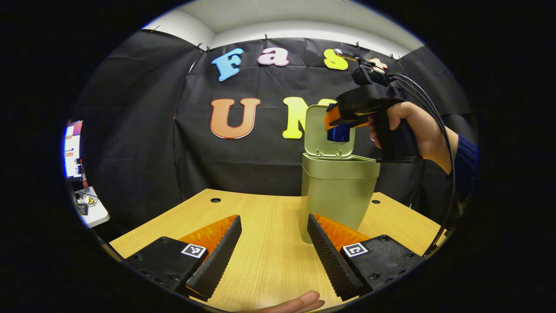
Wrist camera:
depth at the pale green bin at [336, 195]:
26.8 cm
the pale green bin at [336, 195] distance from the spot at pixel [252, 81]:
81.8 cm
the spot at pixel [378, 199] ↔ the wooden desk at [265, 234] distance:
61.0 cm
